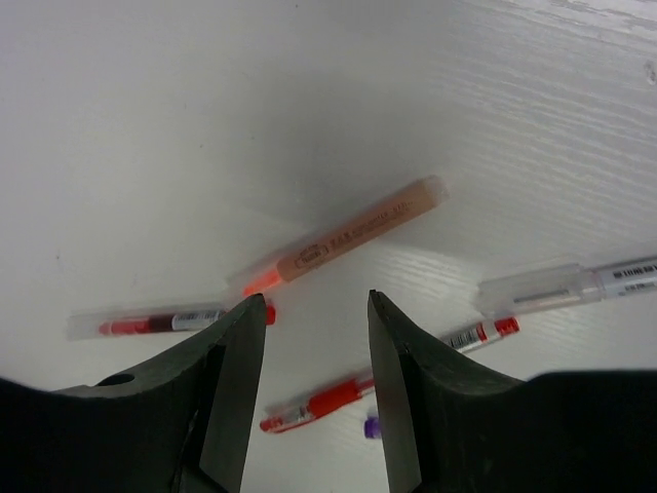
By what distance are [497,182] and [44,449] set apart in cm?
15.1

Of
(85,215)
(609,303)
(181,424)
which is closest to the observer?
(181,424)

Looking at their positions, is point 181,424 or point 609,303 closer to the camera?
point 181,424

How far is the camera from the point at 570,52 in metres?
0.131

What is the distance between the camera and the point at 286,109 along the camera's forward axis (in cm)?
16.2

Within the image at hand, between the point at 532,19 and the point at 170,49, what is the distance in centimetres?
13.6

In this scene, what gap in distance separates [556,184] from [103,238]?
0.214 meters

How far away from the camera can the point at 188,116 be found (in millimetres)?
174

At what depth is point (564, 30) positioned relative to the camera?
12.9 centimetres

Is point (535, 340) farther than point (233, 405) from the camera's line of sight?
Yes

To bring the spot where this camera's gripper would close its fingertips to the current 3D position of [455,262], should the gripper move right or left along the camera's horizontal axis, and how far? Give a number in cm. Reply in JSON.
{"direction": "right", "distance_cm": 5.7}

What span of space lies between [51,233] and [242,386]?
0.575 ft

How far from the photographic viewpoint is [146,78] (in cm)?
17.2

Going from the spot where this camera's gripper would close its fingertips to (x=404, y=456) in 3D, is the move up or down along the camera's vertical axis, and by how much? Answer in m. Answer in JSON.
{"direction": "down", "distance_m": 0.023}

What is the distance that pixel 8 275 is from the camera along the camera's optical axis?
24.5 cm

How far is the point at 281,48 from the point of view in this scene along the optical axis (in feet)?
0.504

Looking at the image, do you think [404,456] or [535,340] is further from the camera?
[535,340]

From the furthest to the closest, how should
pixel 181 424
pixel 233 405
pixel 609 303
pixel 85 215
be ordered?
pixel 85 215
pixel 609 303
pixel 233 405
pixel 181 424

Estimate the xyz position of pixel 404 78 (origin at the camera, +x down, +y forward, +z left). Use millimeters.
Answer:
(-62, 147, -27)

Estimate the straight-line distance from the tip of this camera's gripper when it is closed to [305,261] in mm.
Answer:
35

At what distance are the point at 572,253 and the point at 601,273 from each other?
0.043 feet

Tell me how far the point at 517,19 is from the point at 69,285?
0.837 ft

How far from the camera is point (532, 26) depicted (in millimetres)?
131

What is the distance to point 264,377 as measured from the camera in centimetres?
22.1

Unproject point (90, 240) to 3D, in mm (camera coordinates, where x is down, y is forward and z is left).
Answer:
(-5, 216, 129)

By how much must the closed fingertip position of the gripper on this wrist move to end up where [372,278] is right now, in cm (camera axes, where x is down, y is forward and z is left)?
(-0.6, 3.2, -2.4)

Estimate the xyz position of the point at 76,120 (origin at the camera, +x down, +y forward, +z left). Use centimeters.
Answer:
(-6.1, 19.0, 12.0)
